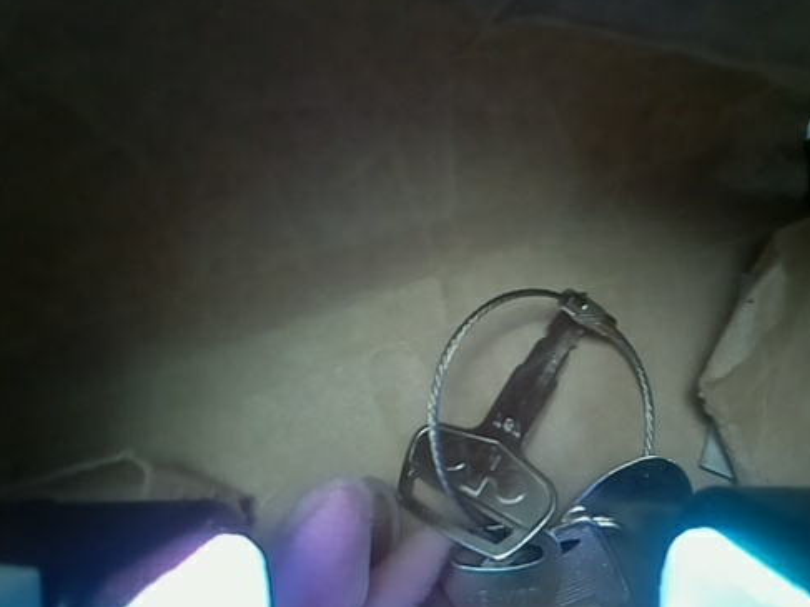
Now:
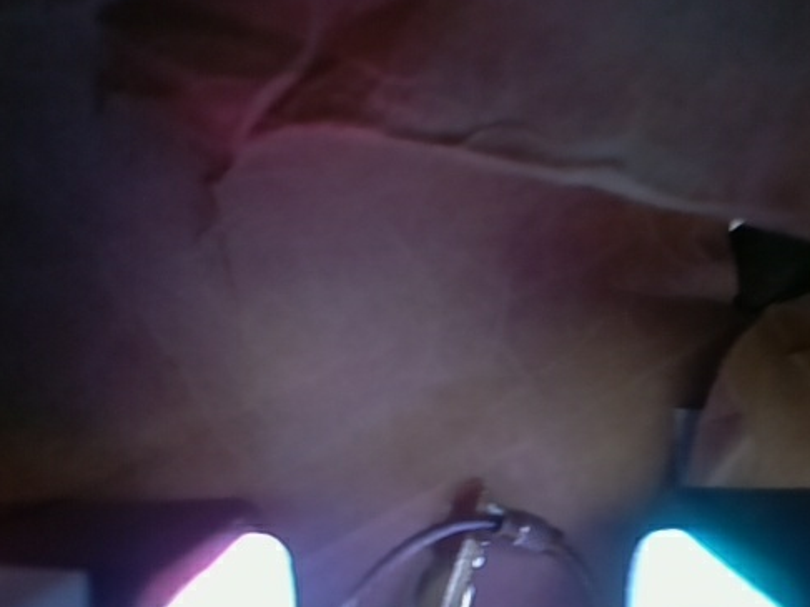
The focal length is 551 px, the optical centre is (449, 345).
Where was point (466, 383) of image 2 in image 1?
[591, 224]
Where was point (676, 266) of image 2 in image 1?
[757, 166]
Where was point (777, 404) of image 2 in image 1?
out of view
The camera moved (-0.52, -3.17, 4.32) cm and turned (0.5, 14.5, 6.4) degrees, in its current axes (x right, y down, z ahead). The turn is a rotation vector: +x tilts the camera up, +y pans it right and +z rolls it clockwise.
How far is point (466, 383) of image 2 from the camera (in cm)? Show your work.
Match in image 1: (591, 224)
Lens distortion: small
Corrected for the turn = (591, 224) rotated by (-0.5, -14.5, -6.4) degrees = (435, 225)
Shift in y = 225 - 383 = -158 px
Pixels from centre = 225 - 345 = -120 px
Depth = (focal length * move down - pixels from centre * move ahead) / shift = (551 * (-3.17) - (-120) * 4.32) / (-158) = (-1746.67 - (-518.4)) / (-158) = -1228.27 / (-158) = 7.8 cm
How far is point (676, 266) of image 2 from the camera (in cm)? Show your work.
Match in image 1: (757, 166)
Lens distortion: too large to triangulate
Estimated depth ~ 9.0 cm
